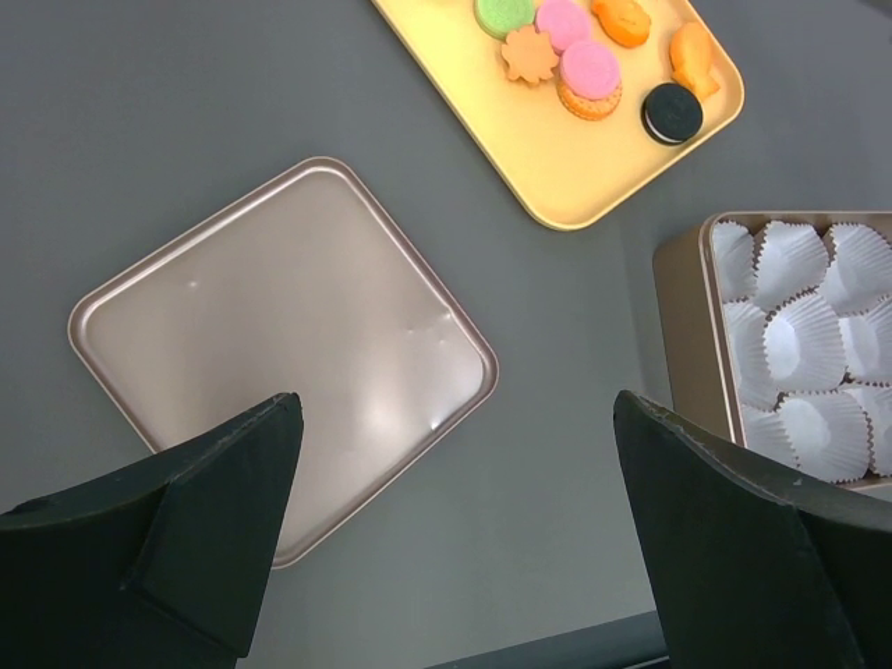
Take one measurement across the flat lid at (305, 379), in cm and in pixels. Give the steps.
Real span ≈ 19.0 cm
Endpoints: (188, 232), (388, 483)
Span in the image = sqrt((388 - 188)^2 + (483 - 232)^2) = 321 px
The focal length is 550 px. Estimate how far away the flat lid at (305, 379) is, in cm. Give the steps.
Depth = focal length * real span / span in the image = 550 * 19.0 / 321 = 32.6 cm
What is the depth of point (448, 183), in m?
0.36
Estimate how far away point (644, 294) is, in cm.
38.7
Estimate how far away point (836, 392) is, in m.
0.38
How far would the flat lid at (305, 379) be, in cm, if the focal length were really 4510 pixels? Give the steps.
Depth = focal length * real span / span in the image = 4510 * 19.0 / 321 = 266.9 cm
